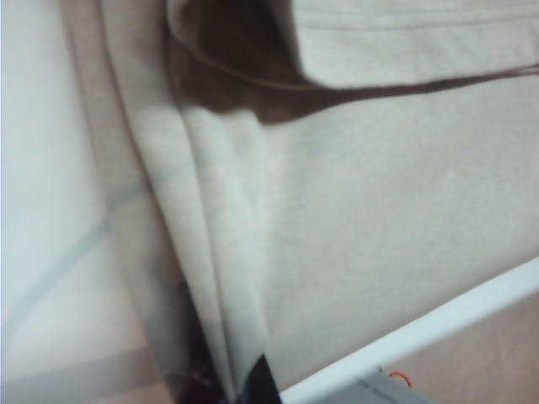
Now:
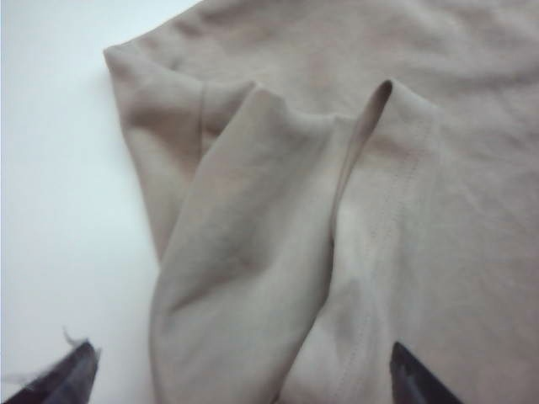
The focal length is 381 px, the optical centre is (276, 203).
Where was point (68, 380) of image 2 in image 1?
on the gripper
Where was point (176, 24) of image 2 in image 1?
out of view
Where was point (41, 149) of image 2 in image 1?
out of view
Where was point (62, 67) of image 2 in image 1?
out of view
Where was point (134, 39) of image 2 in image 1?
out of view
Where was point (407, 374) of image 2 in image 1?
on the gripper
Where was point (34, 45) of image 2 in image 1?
out of view
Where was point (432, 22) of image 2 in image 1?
out of view
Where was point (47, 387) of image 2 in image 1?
on the gripper
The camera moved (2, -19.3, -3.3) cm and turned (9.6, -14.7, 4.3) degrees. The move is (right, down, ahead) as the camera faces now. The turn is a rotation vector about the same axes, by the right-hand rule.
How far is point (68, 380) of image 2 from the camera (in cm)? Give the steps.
In image 1: it moves with the camera, so can't triangulate
Depth ~ 8.2 cm
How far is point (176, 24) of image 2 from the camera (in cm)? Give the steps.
In image 1: out of view, so can't triangulate
Depth ~ 17.8 cm
